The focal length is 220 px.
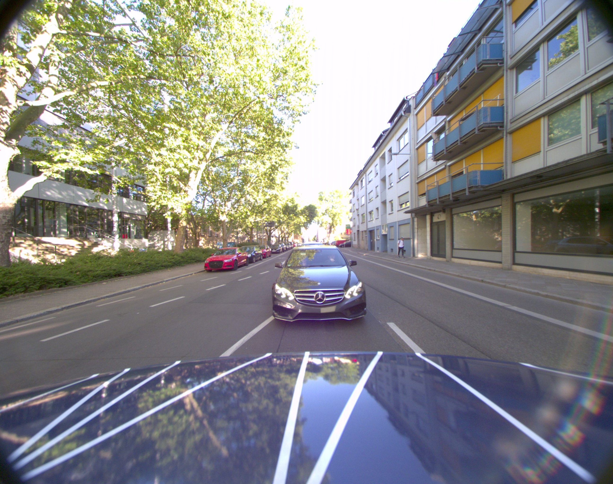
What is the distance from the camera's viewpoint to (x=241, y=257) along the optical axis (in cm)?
1421

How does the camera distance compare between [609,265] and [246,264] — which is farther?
[246,264]

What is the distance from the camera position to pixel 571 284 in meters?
7.14

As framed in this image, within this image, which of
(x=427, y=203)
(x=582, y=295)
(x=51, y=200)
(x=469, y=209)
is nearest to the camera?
(x=582, y=295)

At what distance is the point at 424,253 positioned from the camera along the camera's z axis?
684 inches

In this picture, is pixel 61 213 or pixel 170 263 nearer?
pixel 170 263

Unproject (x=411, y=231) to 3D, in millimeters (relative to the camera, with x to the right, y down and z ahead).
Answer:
(8613, -1109, 17814)

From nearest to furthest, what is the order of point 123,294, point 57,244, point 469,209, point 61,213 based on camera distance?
point 123,294
point 469,209
point 57,244
point 61,213

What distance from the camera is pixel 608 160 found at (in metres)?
5.61

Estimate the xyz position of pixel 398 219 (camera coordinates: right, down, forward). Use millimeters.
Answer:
(8915, -2465, 21146)

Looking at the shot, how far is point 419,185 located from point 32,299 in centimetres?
2124

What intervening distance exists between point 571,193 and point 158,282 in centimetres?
1624

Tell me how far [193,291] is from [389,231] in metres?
20.8

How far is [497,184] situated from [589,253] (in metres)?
10.1

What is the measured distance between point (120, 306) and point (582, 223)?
23567 mm

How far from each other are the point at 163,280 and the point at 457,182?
1510 cm

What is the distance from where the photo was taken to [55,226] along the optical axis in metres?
18.4

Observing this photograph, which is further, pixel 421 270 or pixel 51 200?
pixel 51 200

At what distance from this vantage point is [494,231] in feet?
43.4

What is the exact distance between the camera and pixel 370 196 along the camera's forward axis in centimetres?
3181

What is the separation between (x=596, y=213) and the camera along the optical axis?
15481 millimetres

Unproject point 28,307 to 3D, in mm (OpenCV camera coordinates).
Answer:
(-7867, 1775, 6065)

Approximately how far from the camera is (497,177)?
31.2 ft
